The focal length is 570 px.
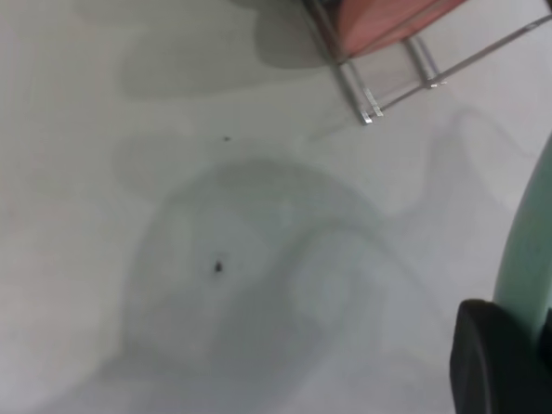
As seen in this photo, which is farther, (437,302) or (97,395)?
(437,302)

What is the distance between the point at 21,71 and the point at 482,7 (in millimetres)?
394

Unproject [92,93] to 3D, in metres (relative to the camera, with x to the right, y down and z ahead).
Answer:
(-0.076, -0.047, 0.239)

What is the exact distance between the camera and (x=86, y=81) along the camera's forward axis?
239mm

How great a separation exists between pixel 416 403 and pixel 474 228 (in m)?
0.137

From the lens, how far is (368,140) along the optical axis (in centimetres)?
34.5

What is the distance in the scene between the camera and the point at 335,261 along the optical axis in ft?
0.988

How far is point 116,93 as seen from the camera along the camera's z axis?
246 millimetres

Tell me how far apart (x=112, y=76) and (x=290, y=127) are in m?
0.098

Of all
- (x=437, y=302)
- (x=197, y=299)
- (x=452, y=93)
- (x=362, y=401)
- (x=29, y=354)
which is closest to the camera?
(x=29, y=354)

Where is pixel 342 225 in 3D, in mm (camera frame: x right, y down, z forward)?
(37, 10, 312)

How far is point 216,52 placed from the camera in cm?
28.7

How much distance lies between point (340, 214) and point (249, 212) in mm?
63

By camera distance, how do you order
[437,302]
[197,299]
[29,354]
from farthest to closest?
[437,302]
[197,299]
[29,354]

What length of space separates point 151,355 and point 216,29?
0.164 meters

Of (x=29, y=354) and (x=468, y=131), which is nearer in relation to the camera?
(x=29, y=354)

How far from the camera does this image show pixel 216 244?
25.7 cm

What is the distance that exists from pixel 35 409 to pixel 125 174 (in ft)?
0.311

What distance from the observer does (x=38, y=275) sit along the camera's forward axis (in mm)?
208

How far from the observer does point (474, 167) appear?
414mm

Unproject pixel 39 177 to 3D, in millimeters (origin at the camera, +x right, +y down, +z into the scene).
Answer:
(-89, -11, 217)

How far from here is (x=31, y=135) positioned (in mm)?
219
